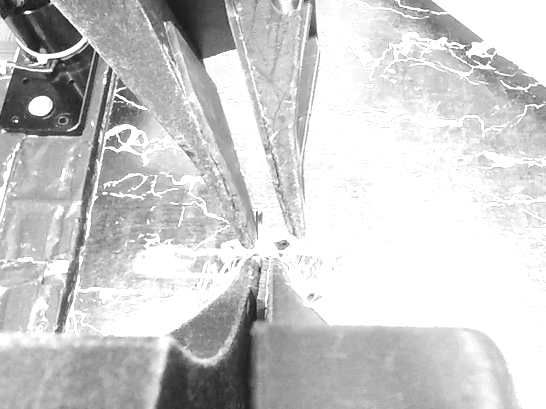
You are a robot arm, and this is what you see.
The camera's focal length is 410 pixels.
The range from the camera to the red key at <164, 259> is 12.5 inches.
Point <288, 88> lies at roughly 4.5 inches from the camera.
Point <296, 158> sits 4.9 inches from the camera.
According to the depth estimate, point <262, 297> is 4.0 inches from the camera.
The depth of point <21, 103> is 14.3 inches.
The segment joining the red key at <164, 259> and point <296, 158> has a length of 8.6 inches.
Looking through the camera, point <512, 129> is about 14.4 inches away.
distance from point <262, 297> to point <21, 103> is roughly 14.0 inches
